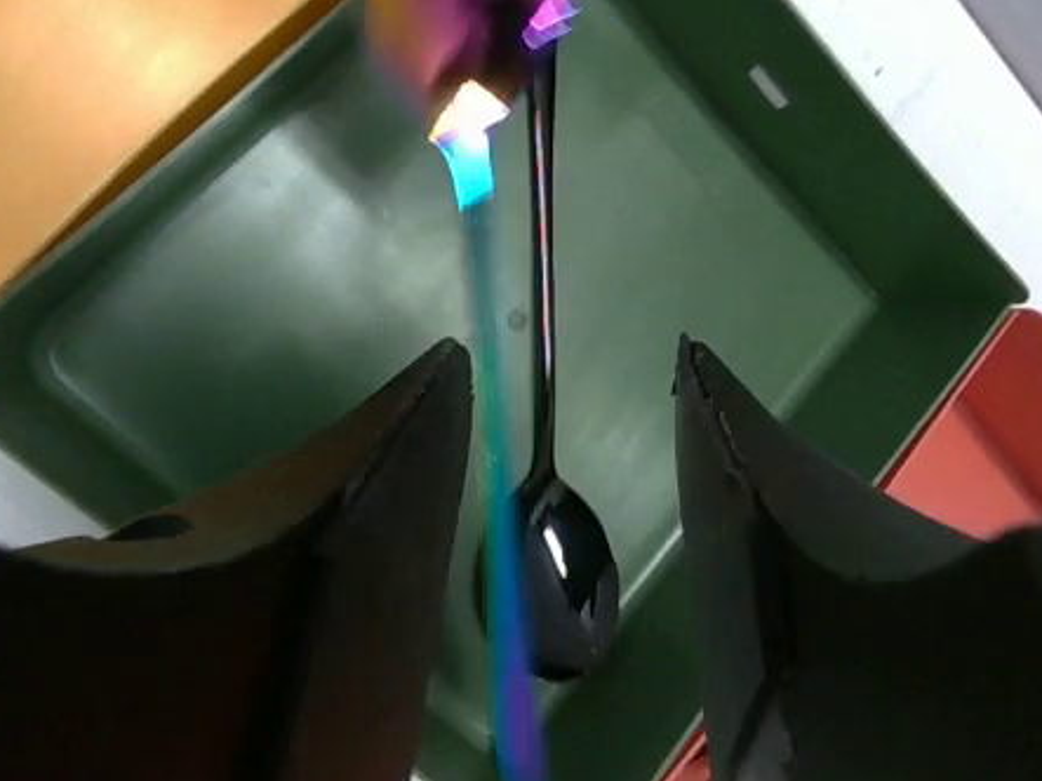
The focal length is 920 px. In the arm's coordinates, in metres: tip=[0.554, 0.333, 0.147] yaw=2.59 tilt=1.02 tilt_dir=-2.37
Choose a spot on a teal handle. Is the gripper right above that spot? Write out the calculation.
Teal handle: at (488, 361)
Where the gripper would land: (426, 348)
Error right in the image ~ 0.018 m
Error up in the image ~ -0.004 m
Image right, in the arm's axes = (cos(yaw), sin(yaw)) = (cos(2.59), sin(2.59)) = (-0.852, 0.524)
Image up, in the arm's axes = (-sin(yaw), cos(yaw)) = (-0.524, -0.852)
Move = error right * image right + error up * image up = 0.018 * (-0.852, 0.524) + (-0.004) * (-0.524, -0.852) = (-0.013, 0.013) m
Goal = tip + move = (0.554, 0.333) + (-0.013, 0.013) = (0.541, 0.346) m
Length of the move = sqrt((-0.013)**2 + 0.013**2) = 0.018 m
Lined up (within 0.02 m)? 0.018 < 0.02, so yes
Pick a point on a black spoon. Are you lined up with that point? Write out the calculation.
Black spoon: at (556, 561)
Where the gripper would land: (426, 348)
Error right in the image ~ 0.035 m
Error up in the image ~ -0.059 m
Image right, in the arm's axes = (cos(yaw), sin(yaw)) = (cos(2.59), sin(2.59)) = (-0.852, 0.524)
Image up, in the arm's axes = (-sin(yaw), cos(yaw)) = (-0.524, -0.852)
Move = error right * image right + error up * image up = 0.035 * (-0.852, 0.524) + (-0.059) * (-0.524, -0.852) = (0.001, 0.069) m
Goal = tip + move = (0.554, 0.333) + (0.001, 0.069) = (0.555, 0.402) m
Length of the move = sqrt(0.001**2 + 0.069**2) = 0.069 m
Lined up (within 0.02 m)? 0.069 >= 0.02, so no
